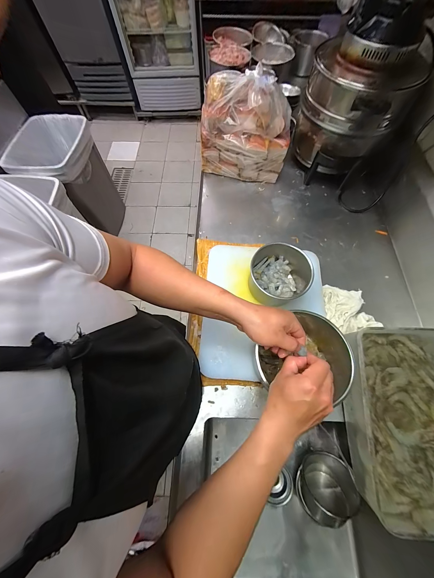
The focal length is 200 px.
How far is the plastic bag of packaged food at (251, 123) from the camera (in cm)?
70.1
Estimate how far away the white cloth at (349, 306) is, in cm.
59.2
